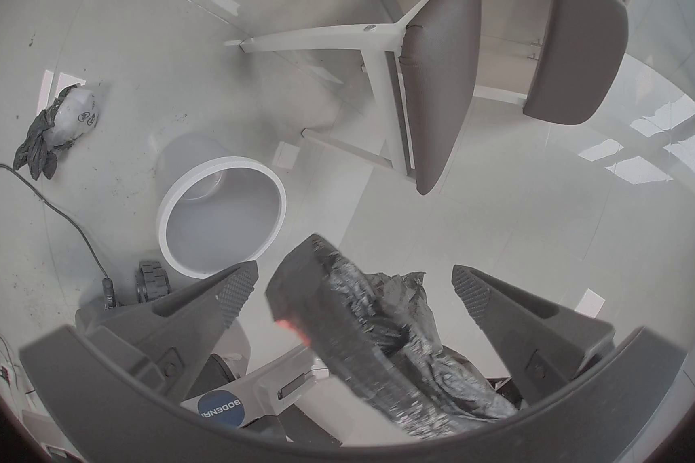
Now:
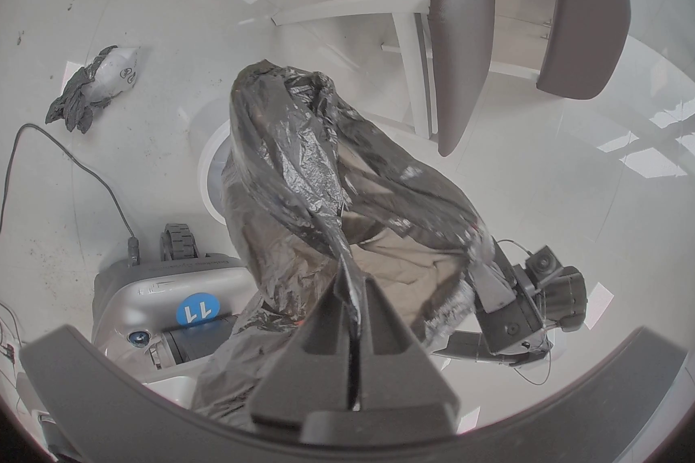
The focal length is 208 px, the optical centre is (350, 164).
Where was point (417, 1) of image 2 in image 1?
[388, 38]
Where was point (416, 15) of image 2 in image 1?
[387, 54]
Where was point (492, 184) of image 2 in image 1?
[476, 206]
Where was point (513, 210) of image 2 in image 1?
[498, 232]
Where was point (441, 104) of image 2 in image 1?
[417, 149]
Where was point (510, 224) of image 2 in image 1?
[495, 246]
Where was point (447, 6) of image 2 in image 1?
[422, 46]
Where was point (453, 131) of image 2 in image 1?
[432, 171]
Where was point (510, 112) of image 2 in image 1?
[494, 132]
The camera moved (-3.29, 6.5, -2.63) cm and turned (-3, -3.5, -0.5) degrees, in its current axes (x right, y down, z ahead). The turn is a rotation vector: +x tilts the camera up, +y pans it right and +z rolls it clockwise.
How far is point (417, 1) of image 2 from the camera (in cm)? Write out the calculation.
In image 1: (388, 38)
Lens distortion: too large to triangulate
Depth by eye: about 22.9 cm
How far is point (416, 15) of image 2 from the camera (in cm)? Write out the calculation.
In image 1: (387, 54)
Lens distortion: too large to triangulate
Depth by eye: about 25.0 cm
